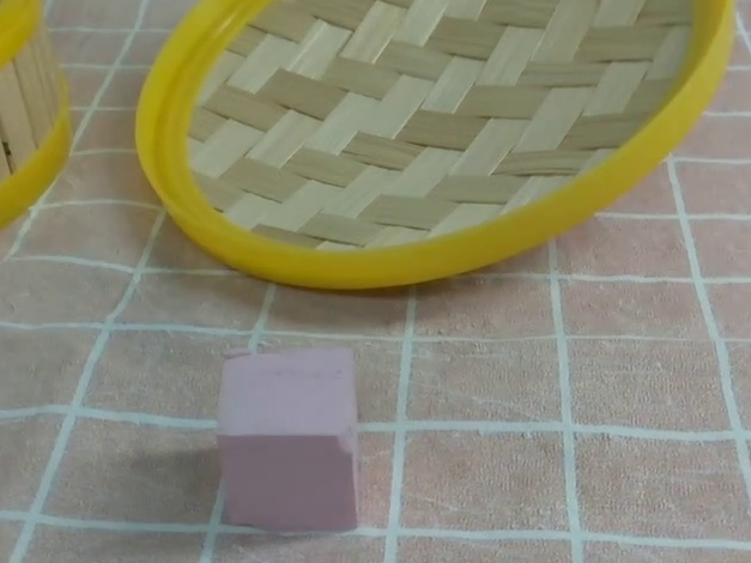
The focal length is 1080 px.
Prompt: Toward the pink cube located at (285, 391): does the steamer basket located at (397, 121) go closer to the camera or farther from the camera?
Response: Closer

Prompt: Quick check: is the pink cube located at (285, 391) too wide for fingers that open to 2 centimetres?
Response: Yes

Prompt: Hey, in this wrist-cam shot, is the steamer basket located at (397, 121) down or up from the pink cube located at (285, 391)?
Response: Up

